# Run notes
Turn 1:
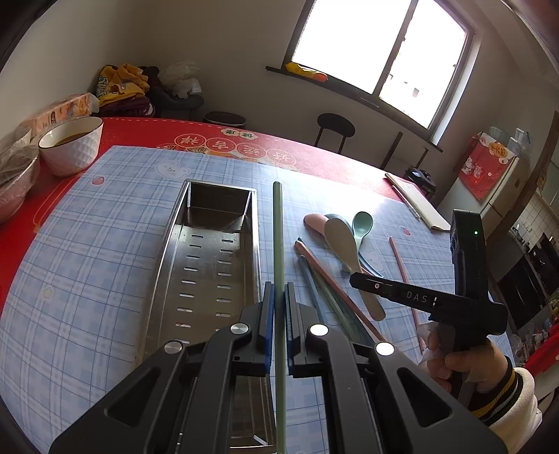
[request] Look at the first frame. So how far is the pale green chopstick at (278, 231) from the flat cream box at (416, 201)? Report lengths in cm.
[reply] 61.6 centimeters.
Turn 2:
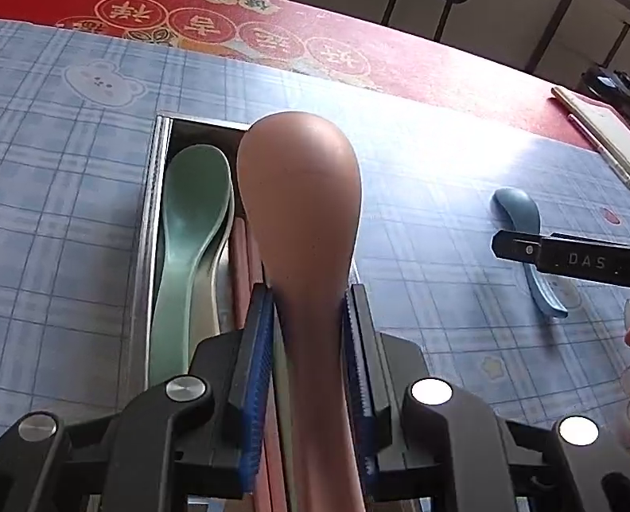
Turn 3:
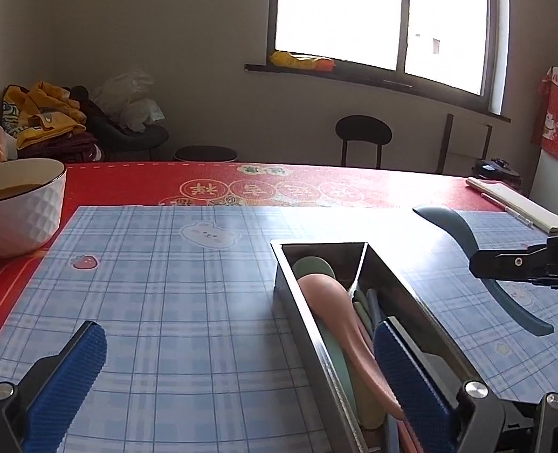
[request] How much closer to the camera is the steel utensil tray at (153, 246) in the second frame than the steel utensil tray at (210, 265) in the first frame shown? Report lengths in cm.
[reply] 3.6 centimeters.
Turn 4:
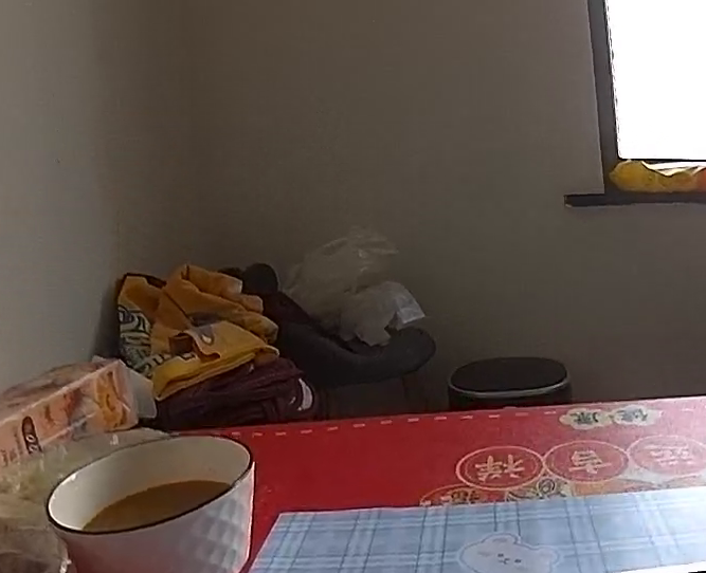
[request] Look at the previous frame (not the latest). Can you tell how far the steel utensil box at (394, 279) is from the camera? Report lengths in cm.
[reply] 25.0 centimeters.
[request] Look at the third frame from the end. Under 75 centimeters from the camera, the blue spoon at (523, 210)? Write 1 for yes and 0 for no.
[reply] 1
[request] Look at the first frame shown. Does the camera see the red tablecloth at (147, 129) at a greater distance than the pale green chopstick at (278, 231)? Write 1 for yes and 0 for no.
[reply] 1
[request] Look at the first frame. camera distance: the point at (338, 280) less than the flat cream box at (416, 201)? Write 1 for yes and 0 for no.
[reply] 1
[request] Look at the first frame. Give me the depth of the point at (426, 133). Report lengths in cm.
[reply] 137.8 centimeters.
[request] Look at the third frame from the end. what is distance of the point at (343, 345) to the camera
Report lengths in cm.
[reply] 12.2 centimeters.
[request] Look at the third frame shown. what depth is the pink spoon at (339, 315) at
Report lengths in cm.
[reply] 20.9 centimeters.
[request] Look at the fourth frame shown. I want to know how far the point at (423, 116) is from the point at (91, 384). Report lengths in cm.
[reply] 87.9 centimeters.
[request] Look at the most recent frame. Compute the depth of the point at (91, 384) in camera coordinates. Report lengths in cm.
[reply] 70.4 centimeters.
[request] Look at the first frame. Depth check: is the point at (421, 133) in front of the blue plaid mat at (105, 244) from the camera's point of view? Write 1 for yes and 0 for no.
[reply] 0
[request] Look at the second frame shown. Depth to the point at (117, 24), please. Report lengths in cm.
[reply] 37.7 centimeters.
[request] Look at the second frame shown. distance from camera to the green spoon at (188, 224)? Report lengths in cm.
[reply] 23.3 centimeters.
